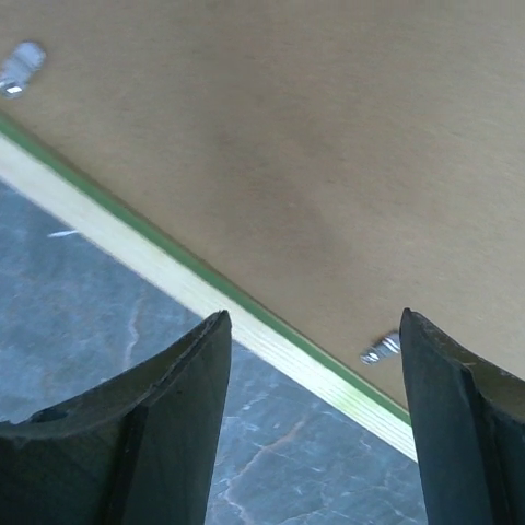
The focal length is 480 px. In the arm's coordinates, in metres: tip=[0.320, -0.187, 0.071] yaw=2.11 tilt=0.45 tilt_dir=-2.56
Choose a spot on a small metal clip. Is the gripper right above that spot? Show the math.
Small metal clip: at (23, 62)
Spot straight below the gripper: (320, 257)
Offset right in the image: about -0.102 m
Offset up in the image: about 0.075 m
Image right, in the arm's axes = (cos(yaw), sin(yaw)) = (cos(2.11), sin(2.11)) = (-0.513, 0.858)
Image up, in the arm's axes = (-sin(yaw), cos(yaw)) = (-0.858, -0.513)
Move = offset right * image right + offset up * image up = -0.102 * (-0.513, 0.858) + 0.075 * (-0.858, -0.513) = (-0.012, -0.126) m
New position = tip + move = (0.320, -0.187) + (-0.012, -0.126) = (0.308, -0.313) m
Length of the move = sqrt((-0.012)^2 + (-0.126)^2) = 0.127 m
Lined up (within 0.02 m)? 0.127 >= 0.02, so no
